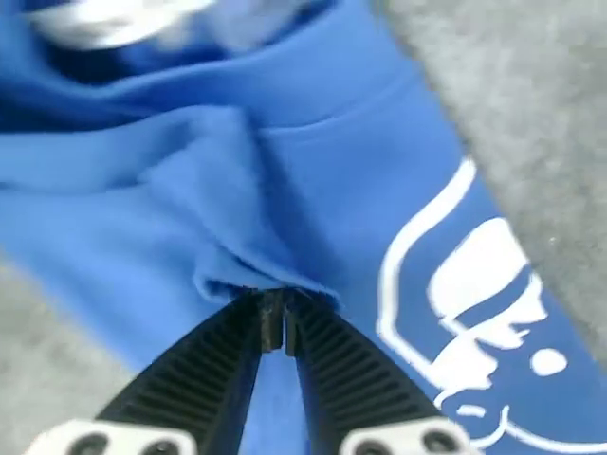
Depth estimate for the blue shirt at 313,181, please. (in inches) 4.8 inches
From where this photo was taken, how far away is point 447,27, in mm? 114 millimetres
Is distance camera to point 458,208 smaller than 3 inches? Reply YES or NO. NO
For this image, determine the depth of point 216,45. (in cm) 10.7 centimetres
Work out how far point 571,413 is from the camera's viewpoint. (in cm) 15.9 centimetres
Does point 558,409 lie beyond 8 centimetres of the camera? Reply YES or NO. YES
